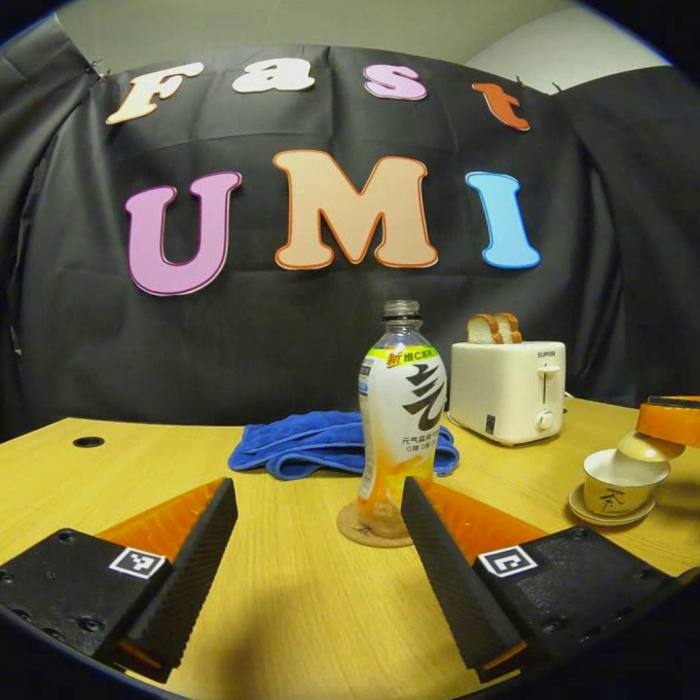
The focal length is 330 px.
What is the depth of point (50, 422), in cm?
51.3
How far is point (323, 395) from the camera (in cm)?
67.7
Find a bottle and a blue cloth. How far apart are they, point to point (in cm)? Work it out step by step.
Bottle: pixel (405, 377), depth ≈ 20.3 cm
Blue cloth: pixel (308, 442), depth ≈ 37.6 cm
Offset across the image ≈ 13.1 cm
Depth offset = 37.6 - 20.3 = 17.3 cm
Straight-line distance = √(offset across the image² + depth offset²) = √(13.1² + 17.3²) = 21.7 cm
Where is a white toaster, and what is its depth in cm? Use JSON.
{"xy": [506, 375], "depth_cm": 40.4}
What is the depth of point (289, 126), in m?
0.665
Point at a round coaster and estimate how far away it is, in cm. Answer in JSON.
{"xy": [355, 529], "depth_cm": 23.6}
